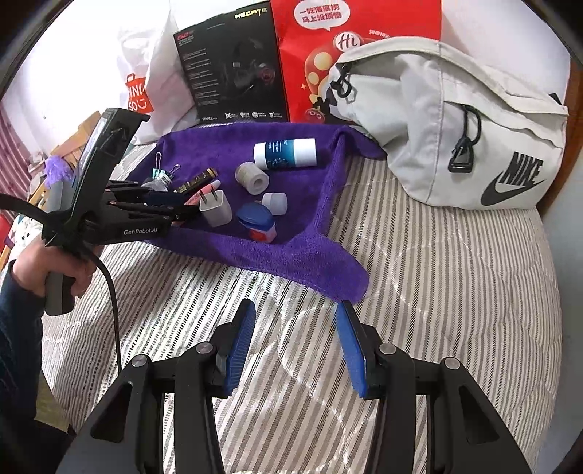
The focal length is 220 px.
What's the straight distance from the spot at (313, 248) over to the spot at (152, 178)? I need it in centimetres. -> Roughly 29.4 cm.
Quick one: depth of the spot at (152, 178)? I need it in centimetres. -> Roughly 29.1 cm.
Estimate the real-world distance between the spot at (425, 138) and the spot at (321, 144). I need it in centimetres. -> Roughly 14.3 cm.
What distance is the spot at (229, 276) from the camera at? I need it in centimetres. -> Roughly 20.5 cm.
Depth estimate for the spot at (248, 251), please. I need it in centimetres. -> Roughly 17.7 cm.
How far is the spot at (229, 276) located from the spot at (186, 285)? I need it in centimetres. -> Roughly 4.8 cm.
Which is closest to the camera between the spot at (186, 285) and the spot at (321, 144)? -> The spot at (186, 285).
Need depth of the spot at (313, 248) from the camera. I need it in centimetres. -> Roughly 16.3 cm.
